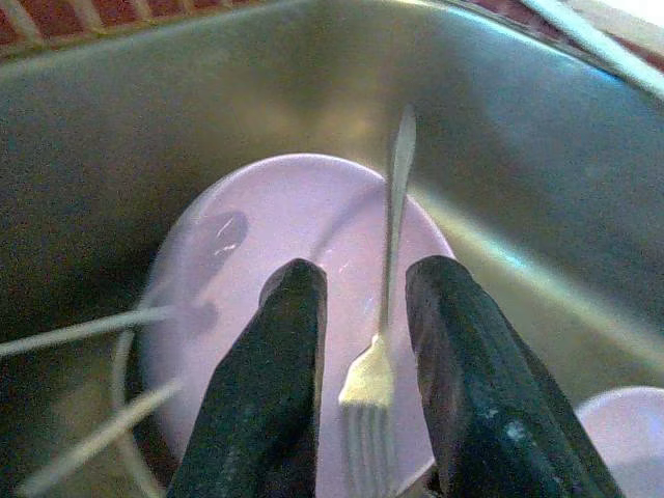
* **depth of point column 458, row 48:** 24.5 cm
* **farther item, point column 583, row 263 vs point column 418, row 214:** point column 583, row 263
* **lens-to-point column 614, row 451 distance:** 18.8 cm
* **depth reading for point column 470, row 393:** 6.0 cm
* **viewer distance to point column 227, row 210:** 18.0 cm
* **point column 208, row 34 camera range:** 17.6 cm
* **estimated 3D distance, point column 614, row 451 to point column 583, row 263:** 12.0 cm
